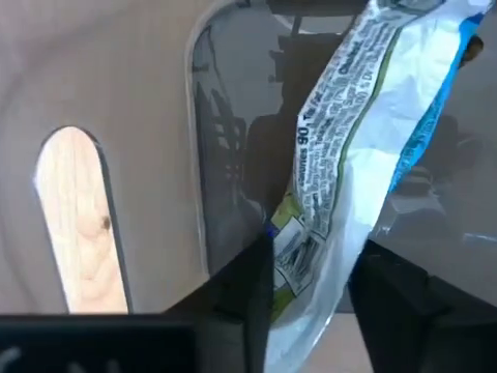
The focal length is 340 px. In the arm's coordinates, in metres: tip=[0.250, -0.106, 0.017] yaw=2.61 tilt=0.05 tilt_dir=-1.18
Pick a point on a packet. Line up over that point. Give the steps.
Packet: at (307, 244)
Spot straight below the gripper: (310, 245)
Gap right in the picture ≈ -0.002 m
Gap up in the picture ≈ 0.006 m
Picture right, in the arm's axes = (cos(yaw), sin(yaw)) = (cos(2.61), sin(2.61)) = (-0.862, 0.507)
Picture up, in the arm's axes = (-sin(yaw), cos(yaw)) = (-0.507, -0.862)
Move = gap right × picture right + gap up × picture up = -0.002 × (-0.862, 0.507) + 0.006 × (-0.507, -0.862) = (-0.001, -0.006) m
Goal = tip + move = (0.250, -0.106) + (-0.001, -0.006) = (0.249, -0.112) m
Length of the move = √((-0.001)² + (-0.006)²) = 0.006 m
Already lined up (within 0.02 m)? 0.006 < 0.02, so yes
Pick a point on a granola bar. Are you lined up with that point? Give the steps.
Granola bar: at (360, 123)
Spot straight below the gripper: (310, 245)
Gap right in the picture ≈ 0.011 m
Gap up in the picture ≈ 0.041 m
Picture right, in the arm's axes = (cos(yaw), sin(yaw)) = (cos(2.61), sin(2.61)) = (-0.862, 0.507)
Picture up, in the arm's axes = (-sin(yaw), cos(yaw)) = (-0.507, -0.862)
Move = gap right × picture right + gap up × picture up = 0.011 × (-0.862, 0.507) + 0.041 × (-0.507, -0.862) = (-0.030, -0.030) m
Goal = tip + move = (0.250, -0.106) + (-0.030, -0.030) = (0.220, -0.136) m
Length of the move = √((-0.030)² + (-0.030)²) = 0.042 m
Lined up (within 0.02 m)? 0.042 ≥ 0.02, so no
